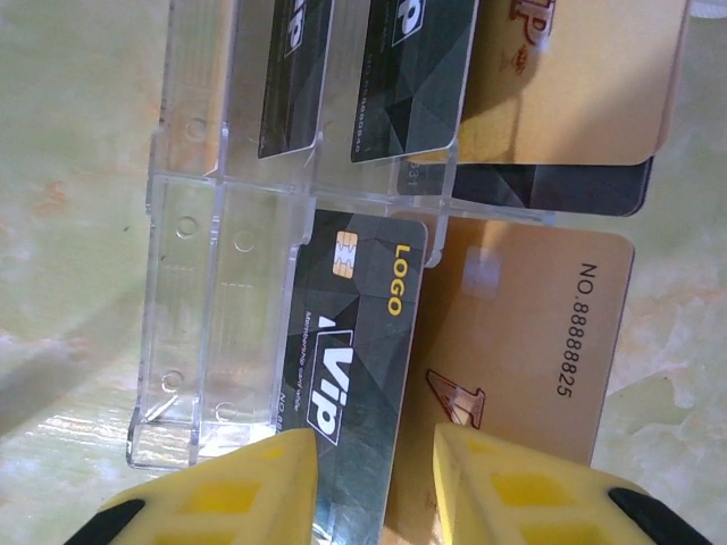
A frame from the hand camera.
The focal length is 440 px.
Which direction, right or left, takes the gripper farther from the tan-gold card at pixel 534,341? left
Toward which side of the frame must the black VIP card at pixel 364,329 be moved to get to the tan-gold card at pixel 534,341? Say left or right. right
